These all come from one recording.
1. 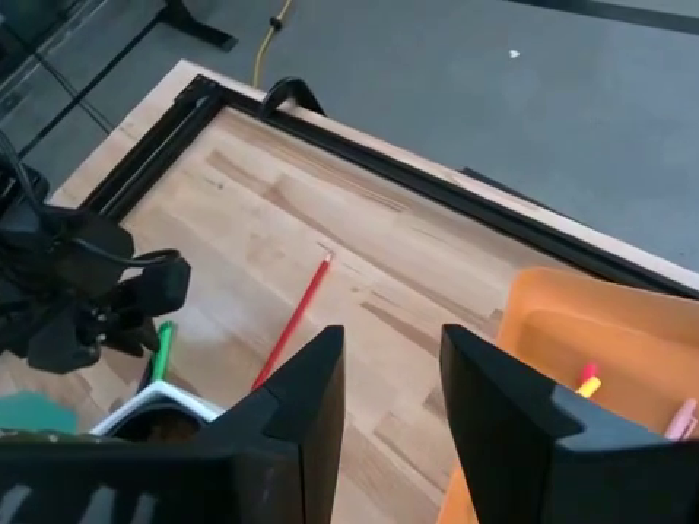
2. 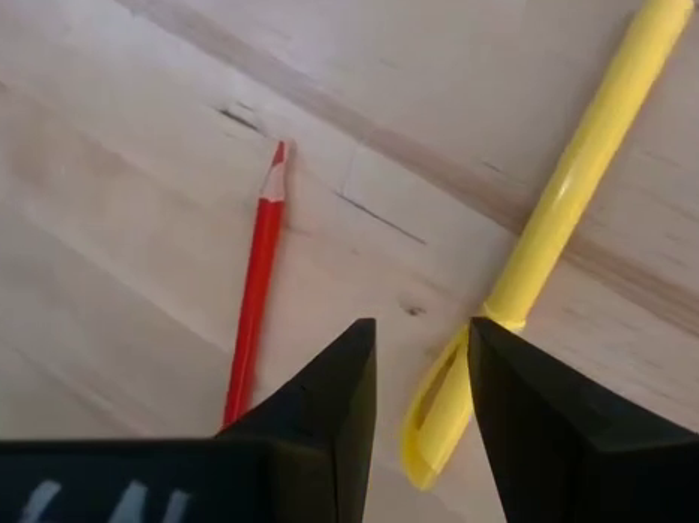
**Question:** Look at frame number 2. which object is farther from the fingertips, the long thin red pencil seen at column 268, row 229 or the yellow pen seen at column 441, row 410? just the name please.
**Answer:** long thin red pencil

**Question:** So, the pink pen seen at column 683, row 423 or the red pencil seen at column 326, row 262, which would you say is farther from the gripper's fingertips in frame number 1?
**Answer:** red pencil

